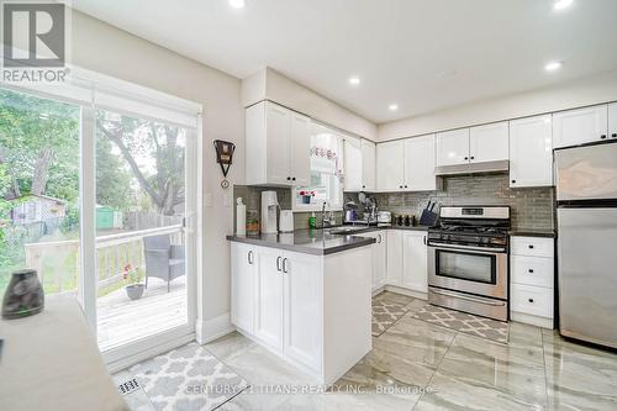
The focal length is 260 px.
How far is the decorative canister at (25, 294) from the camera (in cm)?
110.5
